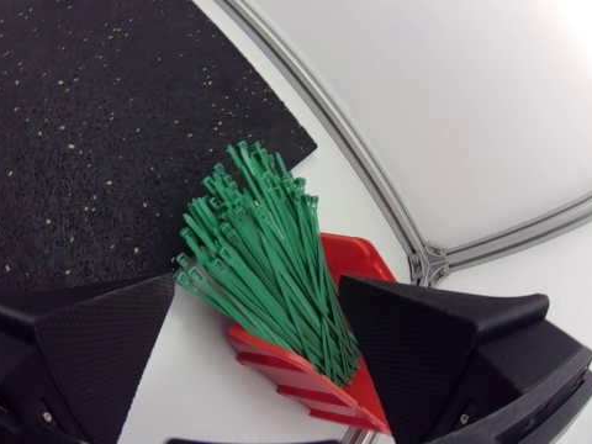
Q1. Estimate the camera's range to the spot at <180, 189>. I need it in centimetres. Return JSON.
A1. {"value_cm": 27.9}

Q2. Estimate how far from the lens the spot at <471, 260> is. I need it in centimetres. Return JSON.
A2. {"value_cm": 51.8}

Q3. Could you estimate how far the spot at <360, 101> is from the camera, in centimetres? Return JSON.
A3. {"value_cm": 50.1}

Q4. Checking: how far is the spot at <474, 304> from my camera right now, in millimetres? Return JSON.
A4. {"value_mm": 55}

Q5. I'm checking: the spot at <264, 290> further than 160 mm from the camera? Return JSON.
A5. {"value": true}

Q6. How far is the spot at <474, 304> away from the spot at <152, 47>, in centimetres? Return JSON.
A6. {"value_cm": 42.9}

